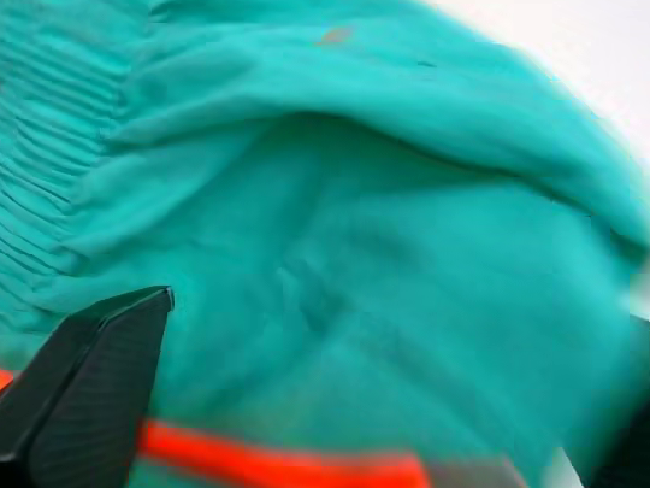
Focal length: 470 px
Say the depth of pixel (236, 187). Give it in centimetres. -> 10.7
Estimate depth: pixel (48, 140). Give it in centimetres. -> 10.9
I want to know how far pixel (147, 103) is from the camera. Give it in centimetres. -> 11.1
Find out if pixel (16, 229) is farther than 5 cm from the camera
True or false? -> True.
